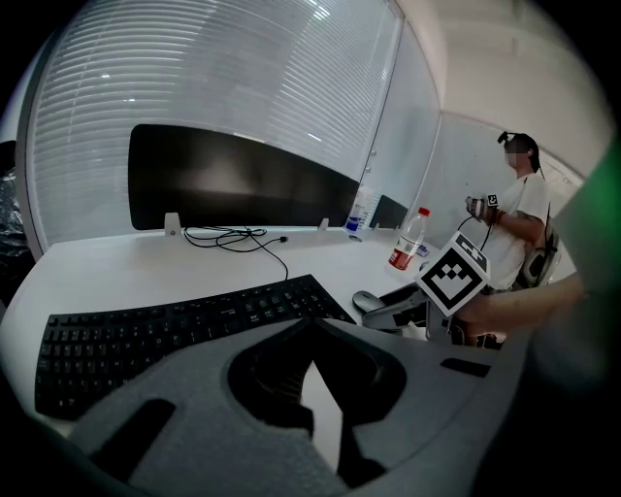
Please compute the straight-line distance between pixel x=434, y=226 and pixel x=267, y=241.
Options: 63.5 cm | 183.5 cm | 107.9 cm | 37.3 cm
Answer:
183.5 cm
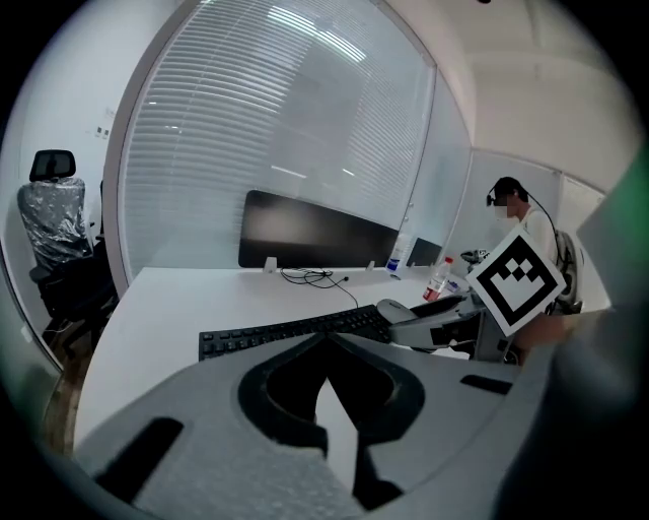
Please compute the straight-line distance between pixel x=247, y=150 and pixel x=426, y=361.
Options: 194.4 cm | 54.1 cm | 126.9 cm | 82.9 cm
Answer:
54.1 cm
